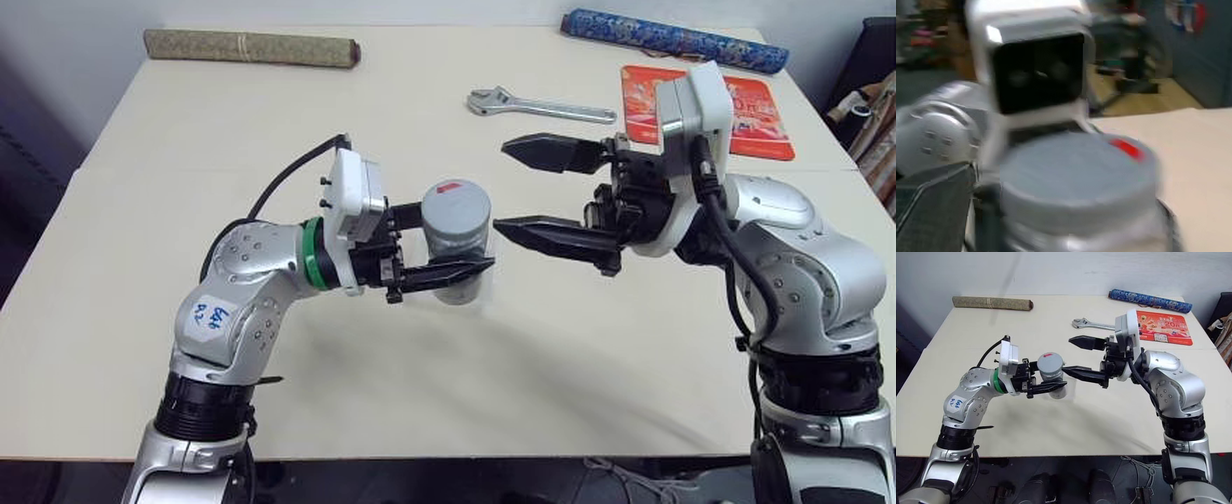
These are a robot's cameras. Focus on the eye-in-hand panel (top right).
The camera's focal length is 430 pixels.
**Pixel (1002, 46) is less than 8 centimetres from camera, true?**
No.

**Pixel (1003, 110) is less than 45 centimetres from camera, true?**
Yes.

**Pixel (963, 222) is less than 6 centimetres from camera, true?**
No.

**Pixel (975, 112) is less than 10 centimetres from camera, true?**
No.

**Pixel (1011, 130) is less than 40 centimetres from camera, true?**
Yes.

**Pixel (949, 238) is less than 10 centimetres from camera, true?**
Yes.

**Let me know the depth of pixel (1083, 112). Use cm. A rough figure will do. Number only.**
20

**Report the point-to-point distance between pixel (949, 238) and pixel (1083, 112). Use cm. A rough figure will do. Number only.**
12

